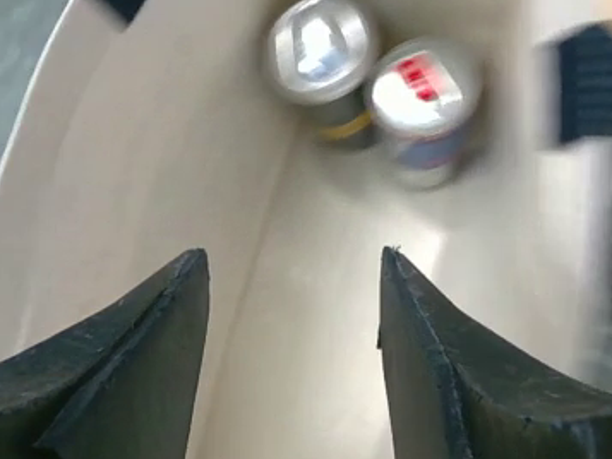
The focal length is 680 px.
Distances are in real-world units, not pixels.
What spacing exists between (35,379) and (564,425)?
0.060 meters

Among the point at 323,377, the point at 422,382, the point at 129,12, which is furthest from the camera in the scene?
the point at 323,377

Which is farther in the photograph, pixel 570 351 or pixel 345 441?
pixel 345 441

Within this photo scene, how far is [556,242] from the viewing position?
234 mm

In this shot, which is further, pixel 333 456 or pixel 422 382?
pixel 333 456

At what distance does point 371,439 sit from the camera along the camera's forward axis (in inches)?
17.22

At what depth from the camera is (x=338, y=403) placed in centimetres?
44.5

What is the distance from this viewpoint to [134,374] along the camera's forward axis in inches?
3.66

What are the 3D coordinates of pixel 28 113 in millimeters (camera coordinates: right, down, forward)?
(-95, -40, 229)

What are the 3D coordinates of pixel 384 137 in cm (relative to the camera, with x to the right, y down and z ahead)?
(4.3, -5.0, 36.7)

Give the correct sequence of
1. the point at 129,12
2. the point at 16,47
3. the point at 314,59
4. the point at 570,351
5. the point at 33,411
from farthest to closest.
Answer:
the point at 16,47
the point at 314,59
the point at 129,12
the point at 570,351
the point at 33,411

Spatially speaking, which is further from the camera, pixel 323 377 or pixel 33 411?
pixel 323 377

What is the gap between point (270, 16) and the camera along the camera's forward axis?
0.351 m

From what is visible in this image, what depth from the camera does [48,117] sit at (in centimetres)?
23.7

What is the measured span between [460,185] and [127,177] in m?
0.240

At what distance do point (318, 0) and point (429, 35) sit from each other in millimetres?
77

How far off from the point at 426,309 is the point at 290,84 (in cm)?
24.4

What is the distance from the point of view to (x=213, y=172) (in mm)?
363

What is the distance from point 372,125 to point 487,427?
1.207 ft

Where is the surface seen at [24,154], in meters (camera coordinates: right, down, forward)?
(-0.097, -0.026, 0.231)

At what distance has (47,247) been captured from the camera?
245 mm

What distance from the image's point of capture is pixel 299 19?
0.332 metres
